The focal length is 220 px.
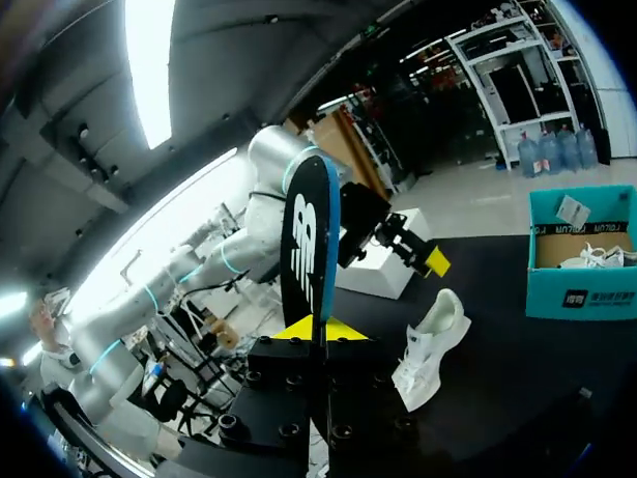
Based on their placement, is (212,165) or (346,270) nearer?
(346,270)

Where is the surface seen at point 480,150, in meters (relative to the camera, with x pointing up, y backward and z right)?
(1.483, -2.734, 2.716)

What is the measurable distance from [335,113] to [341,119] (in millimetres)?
148

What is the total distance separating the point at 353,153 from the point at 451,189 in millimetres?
1653

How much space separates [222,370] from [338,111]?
3.803 meters

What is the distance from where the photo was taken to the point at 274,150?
0.345m

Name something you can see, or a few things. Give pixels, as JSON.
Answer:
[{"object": "insole", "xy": [308, 237]}]

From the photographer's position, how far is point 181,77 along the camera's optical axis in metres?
2.054

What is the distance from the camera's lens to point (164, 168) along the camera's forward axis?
12.557ft

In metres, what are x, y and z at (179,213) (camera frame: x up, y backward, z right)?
(0.561, -4.072, -3.020)

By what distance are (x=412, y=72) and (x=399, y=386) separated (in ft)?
15.466

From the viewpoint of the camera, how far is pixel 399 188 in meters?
3.469

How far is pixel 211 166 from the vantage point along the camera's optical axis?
170.85 inches

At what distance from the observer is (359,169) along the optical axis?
347.2 cm

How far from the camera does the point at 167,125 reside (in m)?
1.648

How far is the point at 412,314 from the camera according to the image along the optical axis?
556 mm

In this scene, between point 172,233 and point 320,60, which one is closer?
point 320,60

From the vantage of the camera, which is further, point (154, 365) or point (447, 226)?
point (447, 226)
